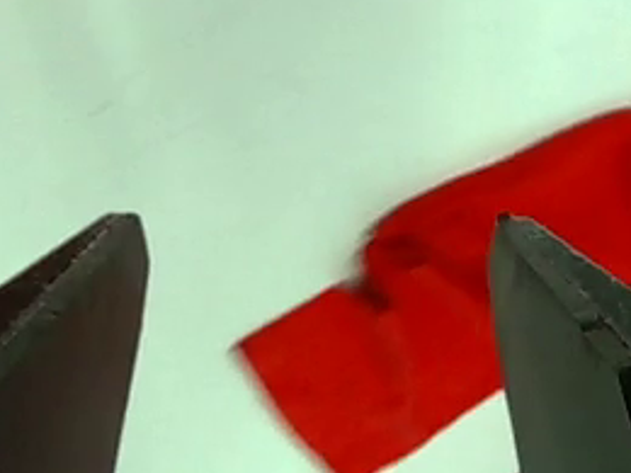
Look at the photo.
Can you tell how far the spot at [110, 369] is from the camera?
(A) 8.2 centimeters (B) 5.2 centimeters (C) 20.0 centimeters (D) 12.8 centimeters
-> D
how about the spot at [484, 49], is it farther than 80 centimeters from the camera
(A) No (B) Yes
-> A
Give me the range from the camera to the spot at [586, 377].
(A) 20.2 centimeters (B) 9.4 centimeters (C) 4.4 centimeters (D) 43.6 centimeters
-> B
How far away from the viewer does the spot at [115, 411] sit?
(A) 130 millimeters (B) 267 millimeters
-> A
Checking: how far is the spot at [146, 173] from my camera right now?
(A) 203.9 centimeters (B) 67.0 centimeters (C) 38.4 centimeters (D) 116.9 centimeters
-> C
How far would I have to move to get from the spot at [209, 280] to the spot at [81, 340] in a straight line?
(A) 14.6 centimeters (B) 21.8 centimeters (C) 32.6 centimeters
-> C
